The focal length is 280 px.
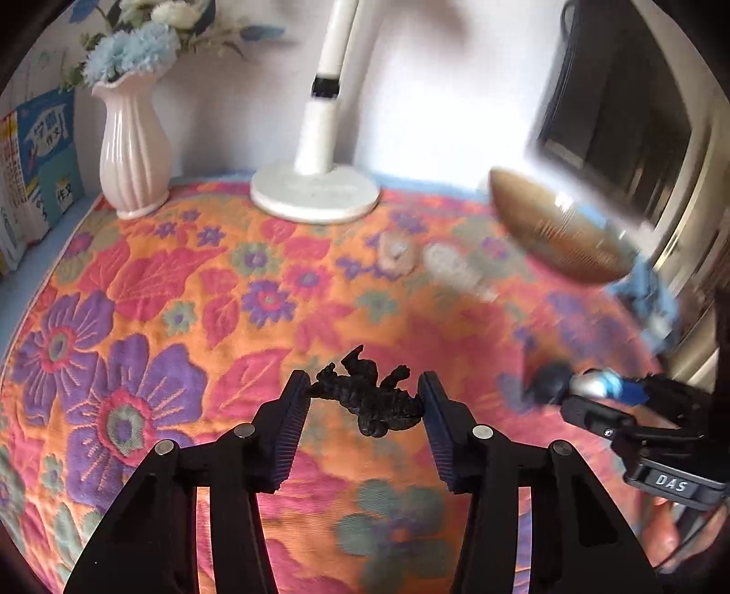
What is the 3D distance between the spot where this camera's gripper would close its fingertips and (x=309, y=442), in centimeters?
4.5

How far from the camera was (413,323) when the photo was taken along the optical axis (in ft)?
0.670

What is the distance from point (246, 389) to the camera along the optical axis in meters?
0.143

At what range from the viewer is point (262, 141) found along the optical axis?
0.350 metres

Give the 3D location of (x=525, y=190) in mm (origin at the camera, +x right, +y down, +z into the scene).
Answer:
(296, -208, 415)

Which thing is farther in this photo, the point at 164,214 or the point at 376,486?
the point at 164,214

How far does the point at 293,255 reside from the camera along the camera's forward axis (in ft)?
0.761

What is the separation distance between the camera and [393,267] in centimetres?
23.6

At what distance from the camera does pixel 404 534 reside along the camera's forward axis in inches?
4.03

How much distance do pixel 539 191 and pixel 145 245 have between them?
23.31 inches

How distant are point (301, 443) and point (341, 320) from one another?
0.089 m

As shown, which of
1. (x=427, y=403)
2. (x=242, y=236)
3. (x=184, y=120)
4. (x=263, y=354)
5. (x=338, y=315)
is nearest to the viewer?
(x=427, y=403)

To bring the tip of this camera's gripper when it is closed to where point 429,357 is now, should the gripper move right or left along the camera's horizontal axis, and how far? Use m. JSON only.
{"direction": "right", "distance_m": 0.046}

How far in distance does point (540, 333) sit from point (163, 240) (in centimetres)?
36.6

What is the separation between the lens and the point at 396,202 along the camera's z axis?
346 millimetres

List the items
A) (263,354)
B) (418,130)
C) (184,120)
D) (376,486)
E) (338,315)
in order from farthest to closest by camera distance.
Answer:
1. (418,130)
2. (184,120)
3. (338,315)
4. (263,354)
5. (376,486)

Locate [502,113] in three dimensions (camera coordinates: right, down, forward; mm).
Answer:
(263, -357, 386)

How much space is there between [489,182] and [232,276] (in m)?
0.342

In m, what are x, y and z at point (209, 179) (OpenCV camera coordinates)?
(-0.202, -0.166, 0.306)

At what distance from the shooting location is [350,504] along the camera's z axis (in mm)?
111

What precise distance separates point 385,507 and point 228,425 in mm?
91

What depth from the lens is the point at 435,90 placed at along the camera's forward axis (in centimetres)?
34.5

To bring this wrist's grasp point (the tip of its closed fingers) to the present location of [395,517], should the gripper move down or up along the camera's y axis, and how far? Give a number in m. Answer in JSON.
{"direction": "down", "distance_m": 0.070}

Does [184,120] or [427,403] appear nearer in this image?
[427,403]

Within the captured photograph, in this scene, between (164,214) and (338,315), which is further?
(164,214)

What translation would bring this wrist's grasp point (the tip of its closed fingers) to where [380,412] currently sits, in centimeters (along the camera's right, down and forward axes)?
(0.8, 0.7, -2.6)

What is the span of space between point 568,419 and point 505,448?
117 mm
